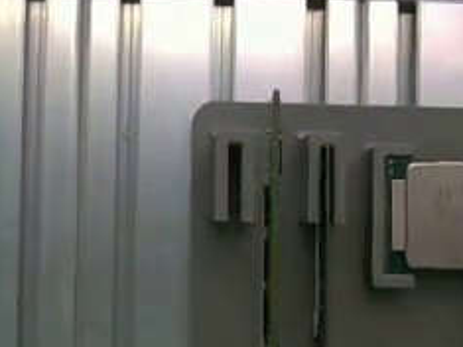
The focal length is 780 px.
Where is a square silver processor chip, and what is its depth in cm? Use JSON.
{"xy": [452, 198], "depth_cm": 31.2}
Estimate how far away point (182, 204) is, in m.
0.33
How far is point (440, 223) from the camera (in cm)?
31.2
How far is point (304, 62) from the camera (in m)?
0.33
